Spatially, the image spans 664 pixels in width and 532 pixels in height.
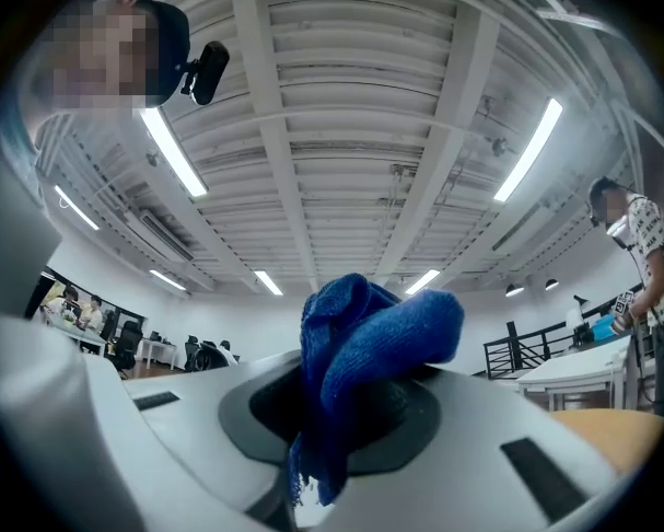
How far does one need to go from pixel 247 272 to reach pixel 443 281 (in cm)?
473.0

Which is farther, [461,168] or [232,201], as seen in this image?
[232,201]

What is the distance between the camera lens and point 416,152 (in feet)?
4.740

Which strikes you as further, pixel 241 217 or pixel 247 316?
pixel 247 316

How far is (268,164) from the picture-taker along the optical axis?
1.618 m

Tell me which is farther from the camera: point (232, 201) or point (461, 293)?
point (461, 293)

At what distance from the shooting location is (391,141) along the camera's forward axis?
1368mm

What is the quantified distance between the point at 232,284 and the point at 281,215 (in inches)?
120.14

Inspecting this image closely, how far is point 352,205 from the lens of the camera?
6.930 ft

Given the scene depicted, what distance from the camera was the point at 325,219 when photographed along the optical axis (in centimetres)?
234.9

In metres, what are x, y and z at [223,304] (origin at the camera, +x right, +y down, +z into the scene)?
(-2.893, 1.041, 3.916)

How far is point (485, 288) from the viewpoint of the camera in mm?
3538

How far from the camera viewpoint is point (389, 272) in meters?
3.187

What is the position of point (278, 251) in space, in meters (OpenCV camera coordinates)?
(-1.039, -0.285, 3.111)

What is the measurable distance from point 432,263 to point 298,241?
295.3 cm

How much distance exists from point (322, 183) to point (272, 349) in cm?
352.2

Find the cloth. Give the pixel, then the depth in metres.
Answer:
(362, 337), 0.073 metres

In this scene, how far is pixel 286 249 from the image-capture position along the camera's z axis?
3.044 meters
